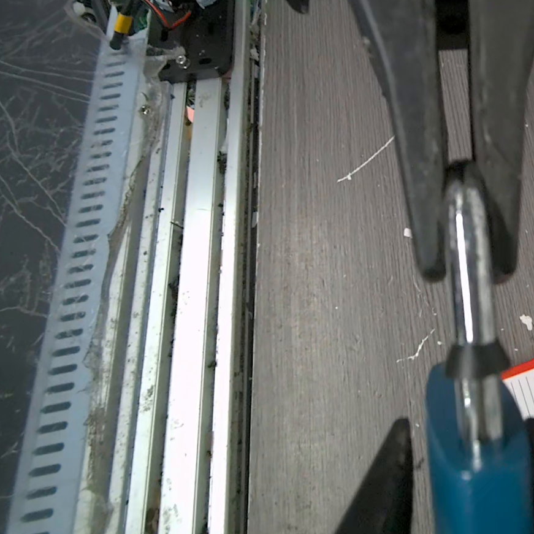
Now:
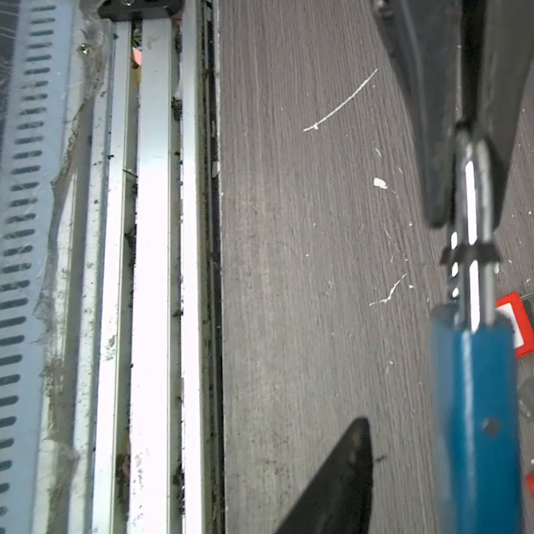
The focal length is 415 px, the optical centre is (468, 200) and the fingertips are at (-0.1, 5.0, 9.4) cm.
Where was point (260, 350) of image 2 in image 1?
[287, 406]
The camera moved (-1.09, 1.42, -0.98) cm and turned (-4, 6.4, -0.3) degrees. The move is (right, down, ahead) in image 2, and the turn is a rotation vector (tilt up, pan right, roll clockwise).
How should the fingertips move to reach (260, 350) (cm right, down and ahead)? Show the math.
Same point in image 1: (287, 406)
Lens distortion: small, but non-square pixels can throw off triangulation
Depth by eye ≈ 27.7 cm
Right of the camera ≈ -13.9 cm
Down from the camera ≈ 9.4 cm
From the fingertips = (right, down, depth) - fingertips = (-13.9, 9.4, 27.7) - (-0.1, 5.0, 9.4) = (-13.8, 4.4, 18.3) cm
Would closing now pinch that exact spot? no
